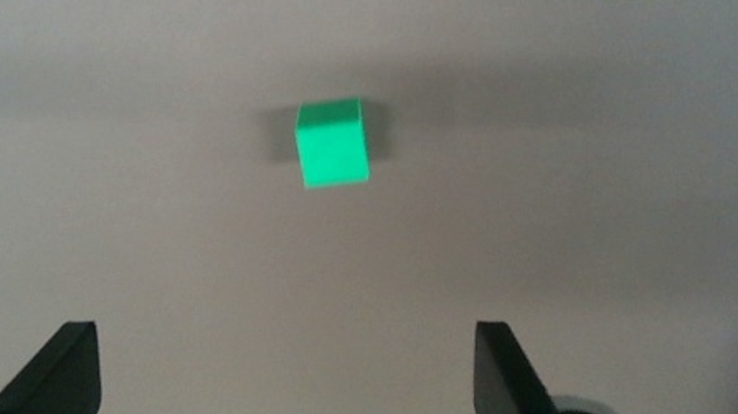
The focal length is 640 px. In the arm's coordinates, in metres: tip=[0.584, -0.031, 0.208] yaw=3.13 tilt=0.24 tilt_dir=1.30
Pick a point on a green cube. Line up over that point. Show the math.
Green cube: pixel (329, 132)
Going straight down, the gripper lands at: (327, 145)
Gap right in the image ≈ 0.001 m
Gap up in the image ≈ 0.006 m
Image right, in the arm's axes = (cos(yaw), sin(yaw)) = (cos(3.13), sin(3.13)) = (-1.000, 0.012)
Image up, in the arm's axes = (-sin(yaw), cos(yaw)) = (-0.012, -1.000)
Move = gap right * image right + gap up * image up = 0.001 * (-1.000, 0.012) + 0.006 * (-0.012, -1.000) = (-0.001, -0.006) m
Target = tip + move = (0.584, -0.031) + (-0.001, -0.006) = (0.583, -0.037) m
Distance to move = sqrt((-0.001)^2 + (-0.006)^2) = 0.006 m
Already lined up (within 0.02 m)? 0.006 < 0.02, so yes
